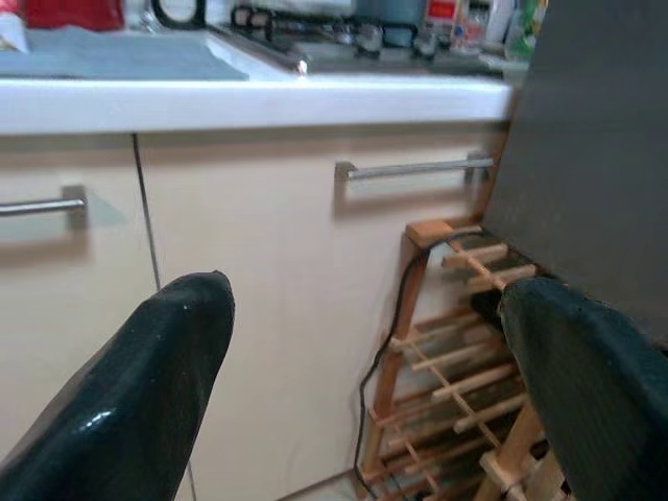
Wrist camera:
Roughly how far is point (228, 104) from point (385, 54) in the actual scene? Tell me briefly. About 20.8 cm apart.
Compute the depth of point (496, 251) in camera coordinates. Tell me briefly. Roughly 48.9 cm.
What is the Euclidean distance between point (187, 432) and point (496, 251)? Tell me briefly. Looks like 46.7 cm.
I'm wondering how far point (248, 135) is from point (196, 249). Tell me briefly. Around 12.4 cm, point to point.
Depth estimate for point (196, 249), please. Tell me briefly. Close to 41.6 cm.
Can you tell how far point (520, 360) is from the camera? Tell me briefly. Roughly 9.6 cm.
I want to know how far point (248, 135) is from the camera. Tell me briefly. About 37.8 cm from the camera.
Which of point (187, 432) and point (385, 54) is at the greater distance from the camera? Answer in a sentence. Point (385, 54), it's more distant.
